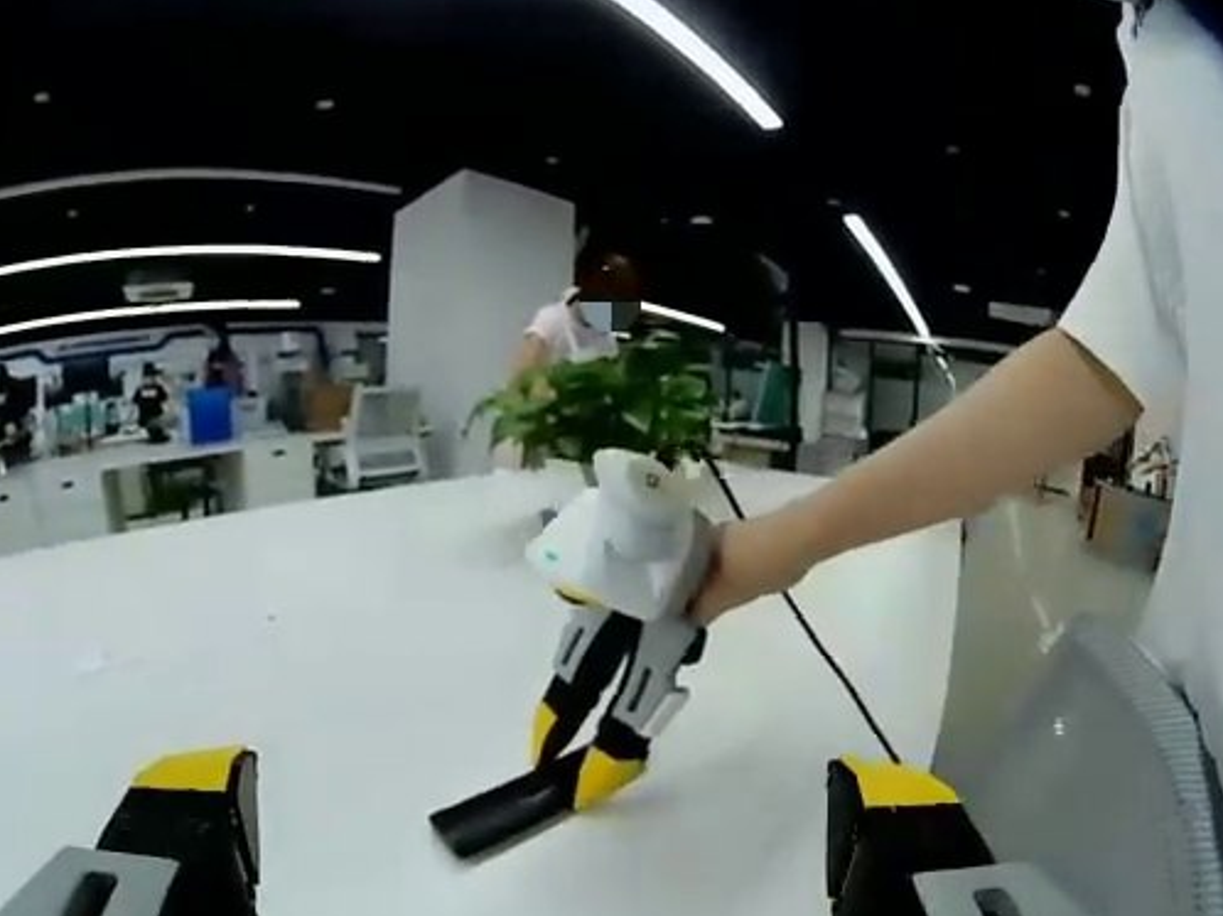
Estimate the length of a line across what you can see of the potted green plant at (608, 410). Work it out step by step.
Actual size ≈ 32.3 cm
Edges: (493, 431), (708, 393)
Size in the image = √((708 − 493)² + (431 − 393)²) = 218 px
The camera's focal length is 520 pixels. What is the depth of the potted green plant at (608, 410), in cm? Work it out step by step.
Depth = focal length × actual size / size in the image = 520 × 32.3 / 218 = 77.0 cm
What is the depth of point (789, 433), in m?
1.75
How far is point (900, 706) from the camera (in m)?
0.35
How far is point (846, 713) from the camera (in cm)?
35.8
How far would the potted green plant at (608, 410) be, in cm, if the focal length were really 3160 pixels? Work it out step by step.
Depth = focal length × actual size / size in the image = 3160 × 32.3 / 218 = 468.2 cm
